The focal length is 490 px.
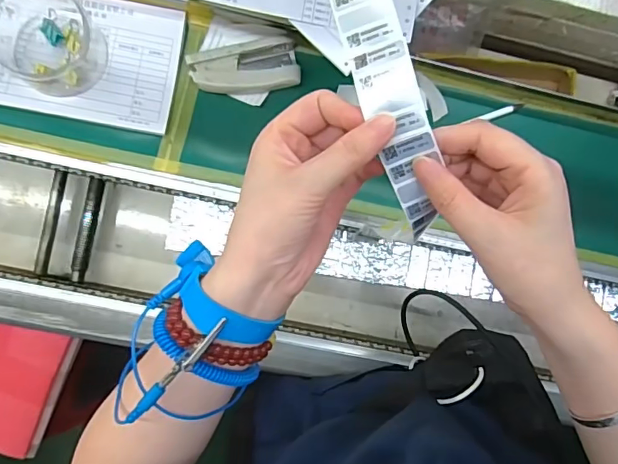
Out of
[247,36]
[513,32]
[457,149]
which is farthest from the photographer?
[513,32]

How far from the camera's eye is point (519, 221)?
0.777 ft

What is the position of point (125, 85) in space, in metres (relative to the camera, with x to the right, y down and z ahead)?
(-0.198, -0.160, 0.570)

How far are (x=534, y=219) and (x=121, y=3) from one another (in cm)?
52.2

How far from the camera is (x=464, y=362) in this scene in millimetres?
468

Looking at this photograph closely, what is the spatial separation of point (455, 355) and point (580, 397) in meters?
0.204

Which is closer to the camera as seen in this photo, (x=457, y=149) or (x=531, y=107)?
(x=457, y=149)

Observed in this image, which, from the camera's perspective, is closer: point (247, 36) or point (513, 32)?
point (247, 36)

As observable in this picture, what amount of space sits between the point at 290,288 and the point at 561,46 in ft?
1.901

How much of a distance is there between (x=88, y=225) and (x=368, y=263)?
1.186 feet

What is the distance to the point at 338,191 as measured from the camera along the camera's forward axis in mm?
292

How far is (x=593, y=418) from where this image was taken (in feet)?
0.896

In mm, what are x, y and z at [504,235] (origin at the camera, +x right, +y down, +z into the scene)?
(97, 2, 235)

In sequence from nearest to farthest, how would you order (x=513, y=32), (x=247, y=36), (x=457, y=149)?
(x=457, y=149) → (x=247, y=36) → (x=513, y=32)

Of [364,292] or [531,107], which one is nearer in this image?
[531,107]

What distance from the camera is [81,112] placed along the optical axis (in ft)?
1.866

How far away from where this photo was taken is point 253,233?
249 mm

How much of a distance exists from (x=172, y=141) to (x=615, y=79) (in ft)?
1.994

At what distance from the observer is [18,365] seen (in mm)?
823

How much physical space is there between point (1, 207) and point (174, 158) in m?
0.273

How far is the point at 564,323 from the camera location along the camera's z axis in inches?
9.50

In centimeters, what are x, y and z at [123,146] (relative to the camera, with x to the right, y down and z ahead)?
(-20.0, -9.2, 56.7)

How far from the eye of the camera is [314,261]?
0.274m
